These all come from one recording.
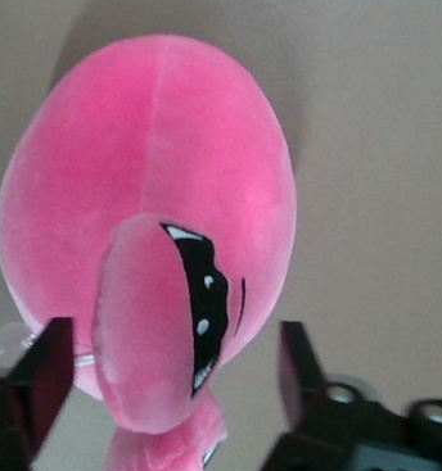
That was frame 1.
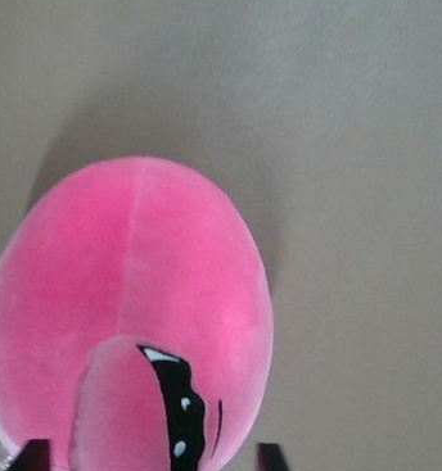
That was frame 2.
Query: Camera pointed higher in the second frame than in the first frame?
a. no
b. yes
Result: b
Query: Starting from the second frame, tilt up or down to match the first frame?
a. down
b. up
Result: a
